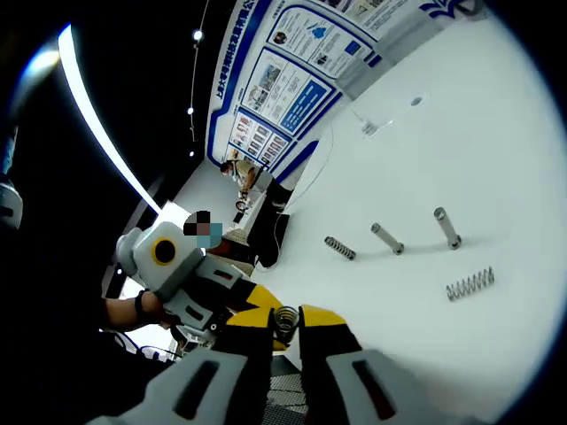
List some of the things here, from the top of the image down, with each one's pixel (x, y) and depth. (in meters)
information poster: [280, 91]; 2.115 m
information poster: [258, 142]; 3.249 m

